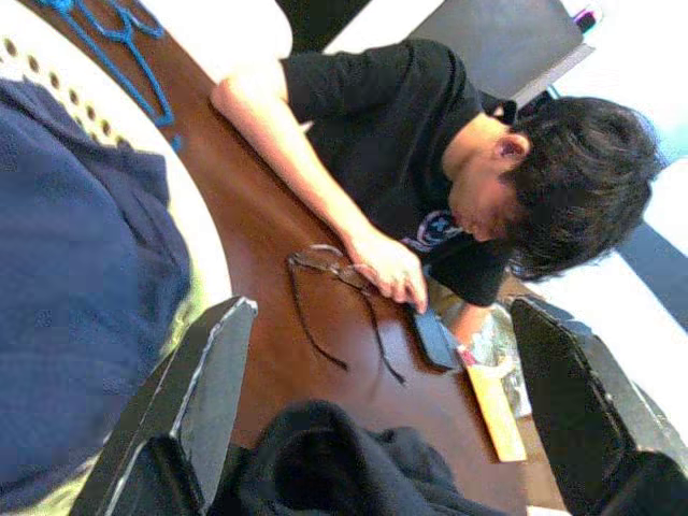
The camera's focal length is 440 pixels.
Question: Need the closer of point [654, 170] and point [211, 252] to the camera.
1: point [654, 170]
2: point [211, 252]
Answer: 2

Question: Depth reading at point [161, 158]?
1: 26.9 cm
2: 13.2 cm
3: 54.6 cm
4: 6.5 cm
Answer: 1

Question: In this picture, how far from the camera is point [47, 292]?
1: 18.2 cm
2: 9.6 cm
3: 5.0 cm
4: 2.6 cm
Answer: 1

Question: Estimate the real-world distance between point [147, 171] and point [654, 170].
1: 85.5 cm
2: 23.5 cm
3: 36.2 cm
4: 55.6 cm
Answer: 4

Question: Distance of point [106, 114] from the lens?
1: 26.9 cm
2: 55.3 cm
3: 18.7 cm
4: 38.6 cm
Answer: 1

